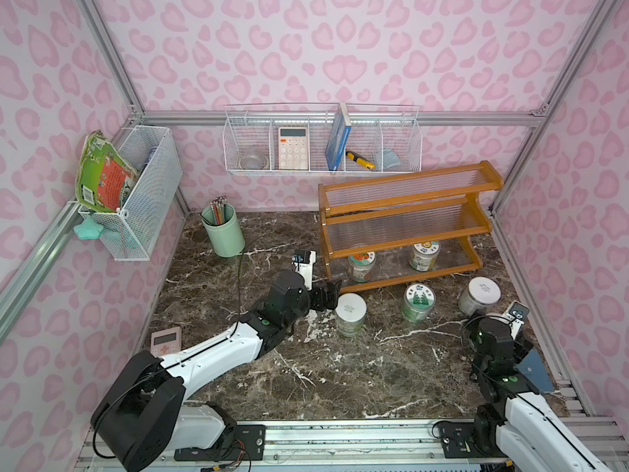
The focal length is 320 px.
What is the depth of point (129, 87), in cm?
88.3
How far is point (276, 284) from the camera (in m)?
0.636
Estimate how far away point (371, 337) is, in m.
0.915
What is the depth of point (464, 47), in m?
0.848
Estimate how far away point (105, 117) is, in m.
0.836
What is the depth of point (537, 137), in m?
1.002
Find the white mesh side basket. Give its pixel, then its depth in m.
(133, 233), 0.743 m
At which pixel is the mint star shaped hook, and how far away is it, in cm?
(89, 229), 63.9 cm
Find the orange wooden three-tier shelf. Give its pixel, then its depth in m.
(396, 229), 1.137 m
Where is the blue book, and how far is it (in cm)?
(338, 135), 89.4 cm
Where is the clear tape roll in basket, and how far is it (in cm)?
(248, 161), 98.3 cm
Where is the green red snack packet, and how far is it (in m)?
(103, 180), 0.747 m
